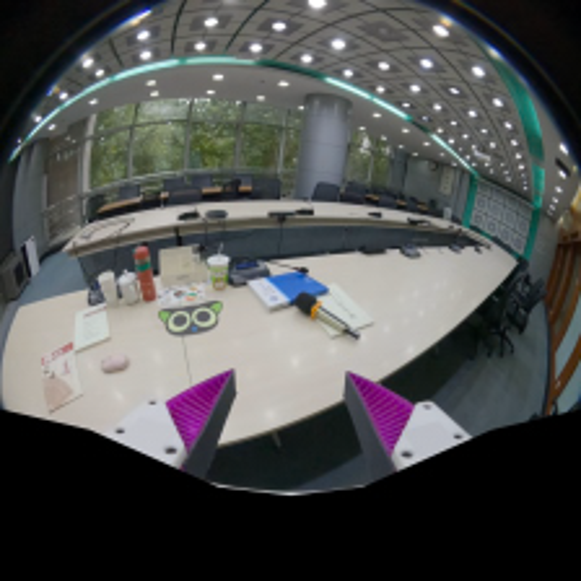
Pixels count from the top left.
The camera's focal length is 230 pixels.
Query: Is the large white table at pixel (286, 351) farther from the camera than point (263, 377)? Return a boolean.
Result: true
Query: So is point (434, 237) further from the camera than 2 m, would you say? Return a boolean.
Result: true
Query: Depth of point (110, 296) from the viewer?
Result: 0.69 m
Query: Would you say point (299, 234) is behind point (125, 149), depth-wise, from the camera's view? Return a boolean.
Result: false
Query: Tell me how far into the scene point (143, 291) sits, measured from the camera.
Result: 0.77 m
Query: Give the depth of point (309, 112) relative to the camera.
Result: 3.56 m
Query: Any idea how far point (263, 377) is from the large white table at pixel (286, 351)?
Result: 0.12 m
